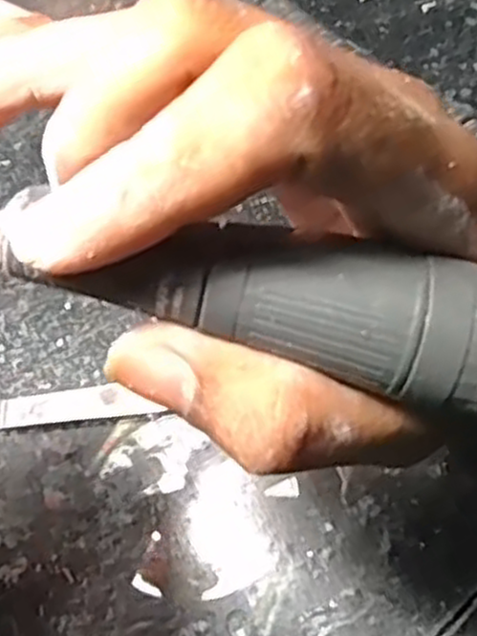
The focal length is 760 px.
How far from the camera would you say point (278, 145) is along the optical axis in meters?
0.105

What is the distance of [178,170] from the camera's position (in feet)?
0.357

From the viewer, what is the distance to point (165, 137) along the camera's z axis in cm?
10.9

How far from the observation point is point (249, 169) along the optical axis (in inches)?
4.21

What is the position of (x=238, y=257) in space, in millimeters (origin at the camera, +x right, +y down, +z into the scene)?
(0, -10, 128)

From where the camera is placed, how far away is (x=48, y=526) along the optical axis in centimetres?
26.1

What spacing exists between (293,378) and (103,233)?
0.040 metres

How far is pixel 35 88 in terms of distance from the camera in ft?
0.471

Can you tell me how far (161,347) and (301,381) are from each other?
0.97 inches

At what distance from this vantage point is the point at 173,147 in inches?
4.25

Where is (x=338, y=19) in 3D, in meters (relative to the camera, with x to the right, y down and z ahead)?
(0.045, -0.134, 0.330)

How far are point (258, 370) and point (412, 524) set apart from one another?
137 millimetres

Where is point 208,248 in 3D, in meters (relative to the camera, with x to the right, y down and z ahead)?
(-0.005, -0.012, 0.130)

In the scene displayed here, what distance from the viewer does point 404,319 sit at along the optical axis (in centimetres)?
12.5

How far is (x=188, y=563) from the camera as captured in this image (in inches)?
9.83

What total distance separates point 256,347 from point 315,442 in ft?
0.062
